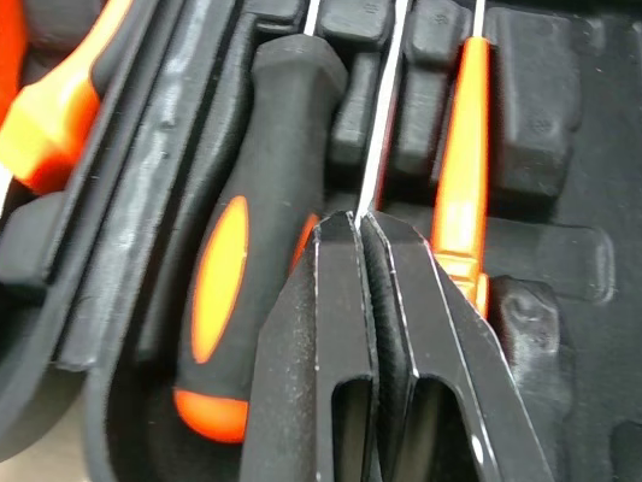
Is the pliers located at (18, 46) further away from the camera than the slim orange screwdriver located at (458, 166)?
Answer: Yes.
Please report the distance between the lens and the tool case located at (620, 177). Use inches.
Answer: 5.1 in.
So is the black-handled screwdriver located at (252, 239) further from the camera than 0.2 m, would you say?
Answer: No.
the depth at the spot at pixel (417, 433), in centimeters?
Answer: 6.1 cm.
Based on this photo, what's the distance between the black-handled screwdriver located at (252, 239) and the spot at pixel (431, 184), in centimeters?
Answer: 4.8 cm.
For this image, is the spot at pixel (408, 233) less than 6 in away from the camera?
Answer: Yes.
